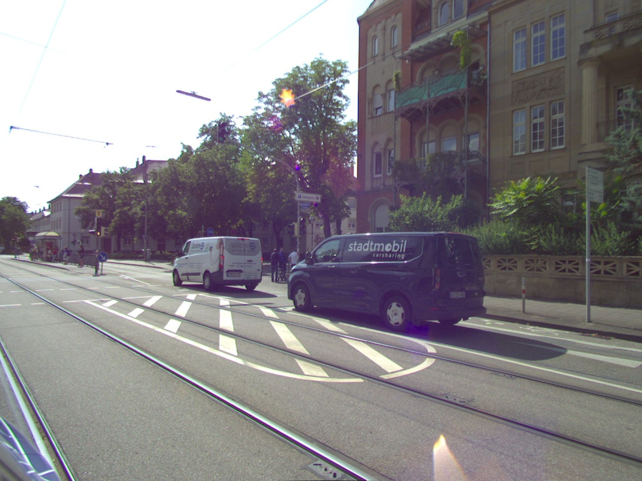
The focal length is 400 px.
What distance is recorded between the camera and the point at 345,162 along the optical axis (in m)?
32.0

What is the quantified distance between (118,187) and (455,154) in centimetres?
6198

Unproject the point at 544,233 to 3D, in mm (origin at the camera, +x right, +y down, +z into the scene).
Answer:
(7671, -234, 13545)

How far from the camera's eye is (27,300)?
473 inches

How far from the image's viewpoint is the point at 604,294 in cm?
1152

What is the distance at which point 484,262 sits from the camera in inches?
303

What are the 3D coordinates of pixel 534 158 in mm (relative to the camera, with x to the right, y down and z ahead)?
(10098, -3748, 18673)

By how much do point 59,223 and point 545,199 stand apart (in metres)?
80.6

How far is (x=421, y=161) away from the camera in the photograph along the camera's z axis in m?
21.1

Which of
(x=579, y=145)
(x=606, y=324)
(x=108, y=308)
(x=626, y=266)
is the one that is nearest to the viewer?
(x=606, y=324)

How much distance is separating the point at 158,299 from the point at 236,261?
9.14 ft

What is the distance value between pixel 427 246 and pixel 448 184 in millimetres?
13601

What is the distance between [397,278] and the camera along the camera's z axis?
25.4ft

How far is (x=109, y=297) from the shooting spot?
13.1 metres

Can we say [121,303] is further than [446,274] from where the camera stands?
Yes

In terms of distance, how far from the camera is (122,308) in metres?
10.5

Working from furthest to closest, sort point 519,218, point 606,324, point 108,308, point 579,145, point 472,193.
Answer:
point 472,193 → point 579,145 → point 519,218 → point 108,308 → point 606,324

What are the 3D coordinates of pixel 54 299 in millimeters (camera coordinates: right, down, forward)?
(-8134, 1744, 12442)

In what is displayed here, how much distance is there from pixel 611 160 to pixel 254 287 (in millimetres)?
12316

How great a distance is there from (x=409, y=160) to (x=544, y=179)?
877cm

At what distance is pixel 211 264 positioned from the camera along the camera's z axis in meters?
14.3

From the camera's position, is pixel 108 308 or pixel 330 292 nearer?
pixel 330 292

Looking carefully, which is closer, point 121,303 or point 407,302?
point 407,302
